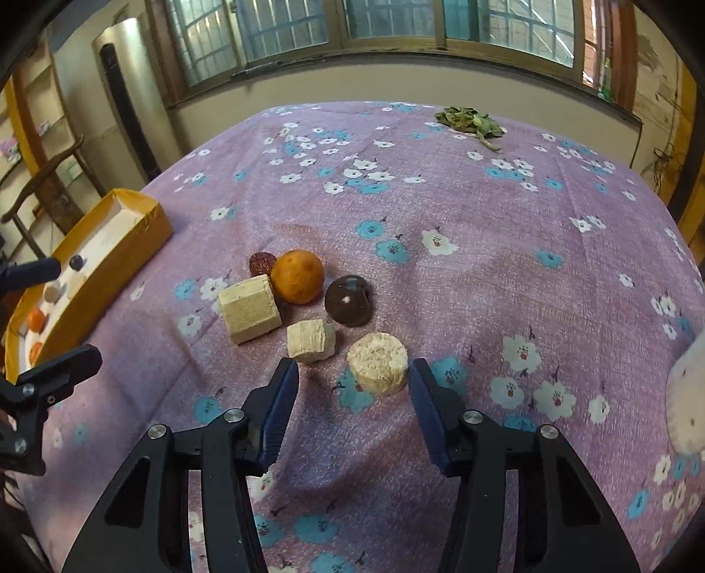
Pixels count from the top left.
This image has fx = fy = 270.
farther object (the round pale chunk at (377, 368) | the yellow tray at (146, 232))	the yellow tray
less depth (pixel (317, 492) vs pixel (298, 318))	pixel (317, 492)
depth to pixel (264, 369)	138 mm
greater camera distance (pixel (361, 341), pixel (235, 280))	pixel (235, 280)
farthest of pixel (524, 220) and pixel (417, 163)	pixel (417, 163)
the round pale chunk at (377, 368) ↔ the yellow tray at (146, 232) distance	257 mm
